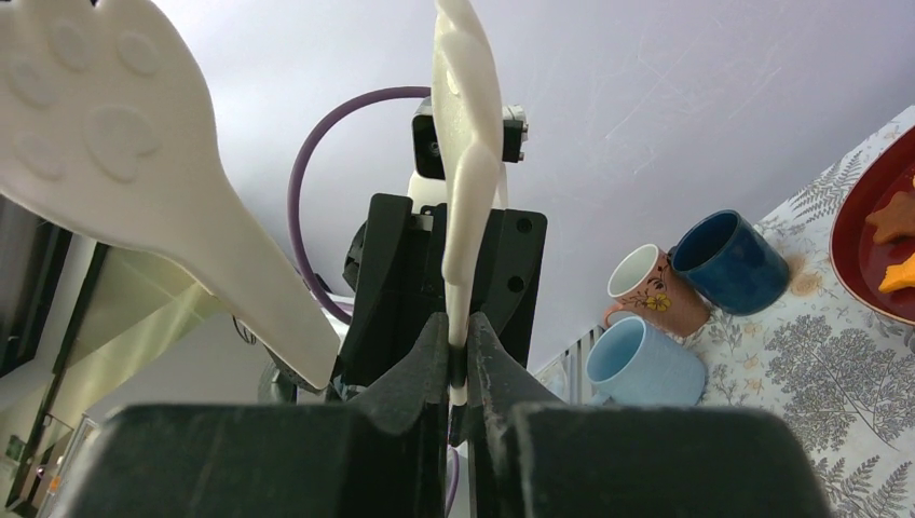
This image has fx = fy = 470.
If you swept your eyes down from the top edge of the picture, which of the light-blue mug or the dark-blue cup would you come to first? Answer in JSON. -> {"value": "the dark-blue cup"}
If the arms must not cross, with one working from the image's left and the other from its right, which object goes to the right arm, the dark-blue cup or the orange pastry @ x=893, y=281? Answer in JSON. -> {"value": "the orange pastry"}
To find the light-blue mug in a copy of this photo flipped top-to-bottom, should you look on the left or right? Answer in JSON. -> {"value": "right"}
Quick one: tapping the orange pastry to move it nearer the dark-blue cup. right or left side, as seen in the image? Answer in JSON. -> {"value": "right"}
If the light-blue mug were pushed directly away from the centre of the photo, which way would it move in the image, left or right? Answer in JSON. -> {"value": "right"}
